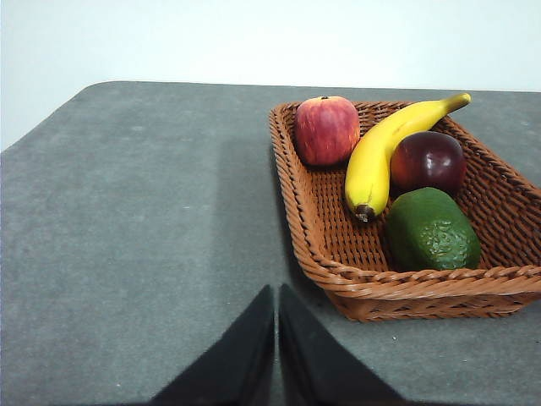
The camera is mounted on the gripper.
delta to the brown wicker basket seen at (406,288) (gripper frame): 0.068 m right, 0.044 m down, 0.072 m forward
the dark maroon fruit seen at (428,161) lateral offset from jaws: 0.127 m right
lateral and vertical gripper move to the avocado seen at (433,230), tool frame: 0.101 m right, 0.033 m down
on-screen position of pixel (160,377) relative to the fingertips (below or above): below
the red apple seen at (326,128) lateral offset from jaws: 0.048 m right
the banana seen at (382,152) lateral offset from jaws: 0.098 m right
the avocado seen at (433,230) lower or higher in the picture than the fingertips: higher
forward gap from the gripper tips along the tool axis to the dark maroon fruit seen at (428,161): 0.214 m
